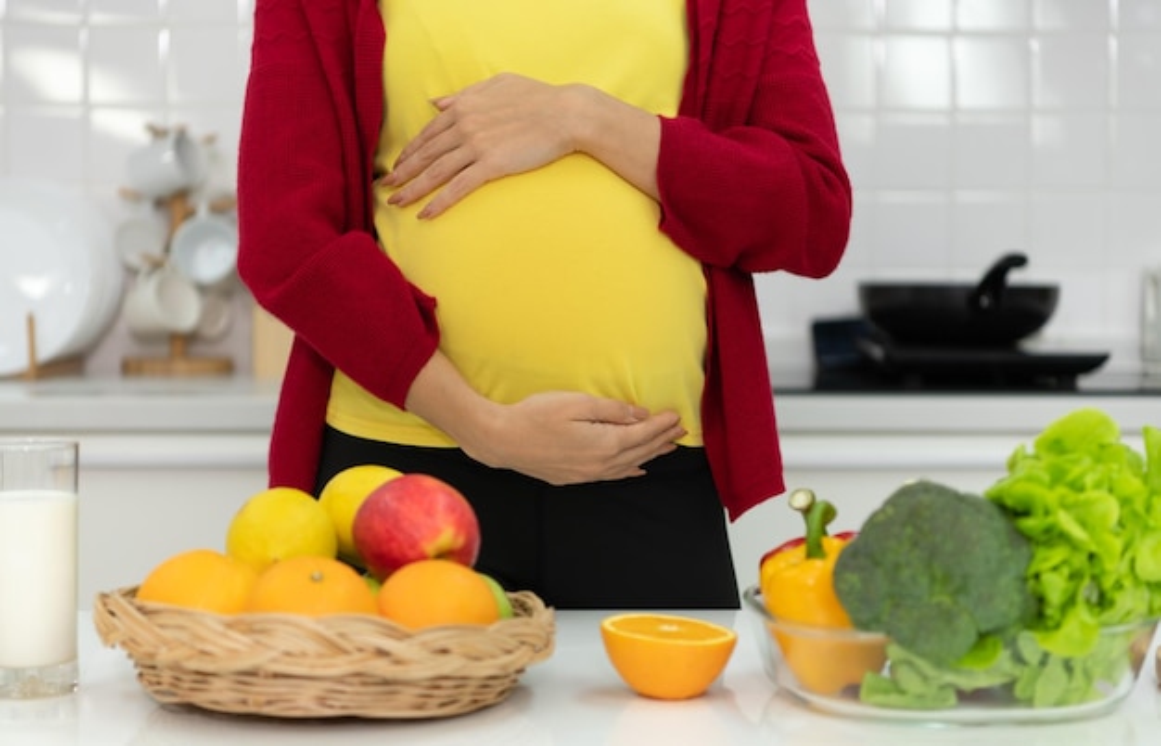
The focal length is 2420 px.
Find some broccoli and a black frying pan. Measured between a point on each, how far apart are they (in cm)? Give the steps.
Broccoli: at (935, 572), depth ~ 137.5 cm
Black frying pan: at (959, 308), depth ~ 300.8 cm
Offset in the image plane ~ 33.2 cm
Depth offset = 300.8 - 137.5 = 163.3 cm
Distance = sqrt(offset in the image plane**2 + depth offset**2) = sqrt(33.2**2 + 163.3**2) = 166.6 cm
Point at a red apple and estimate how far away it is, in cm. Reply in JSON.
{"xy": [414, 524], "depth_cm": 147.5}
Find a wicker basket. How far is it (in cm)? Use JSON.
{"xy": [323, 661], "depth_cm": 139.0}
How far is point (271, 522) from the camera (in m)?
1.498
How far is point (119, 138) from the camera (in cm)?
343.1
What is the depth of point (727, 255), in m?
2.048
